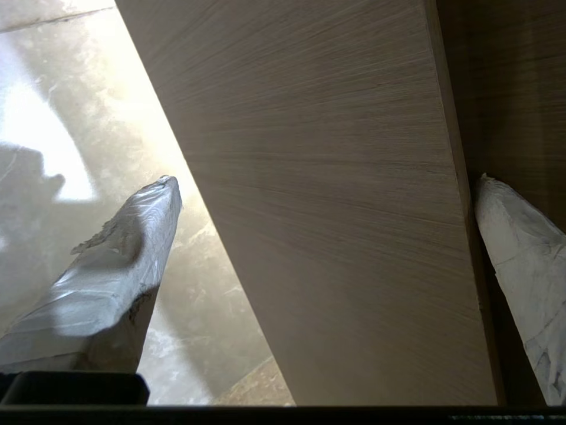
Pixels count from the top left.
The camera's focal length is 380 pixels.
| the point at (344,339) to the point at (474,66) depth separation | 12.1 centimeters |
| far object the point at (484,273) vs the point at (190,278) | The point at (190,278) |
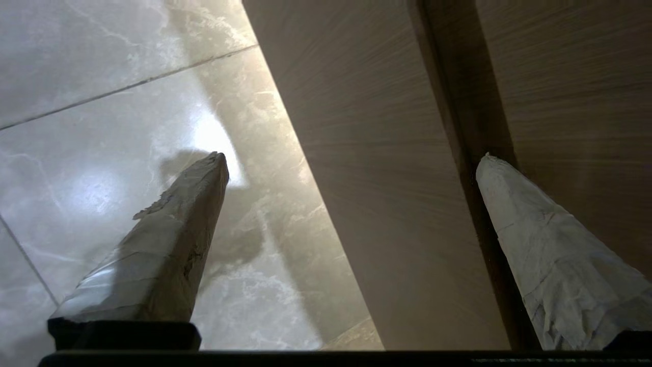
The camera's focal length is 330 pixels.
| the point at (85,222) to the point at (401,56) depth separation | 36.9 centimeters |
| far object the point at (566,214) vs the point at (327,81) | The point at (327,81) |
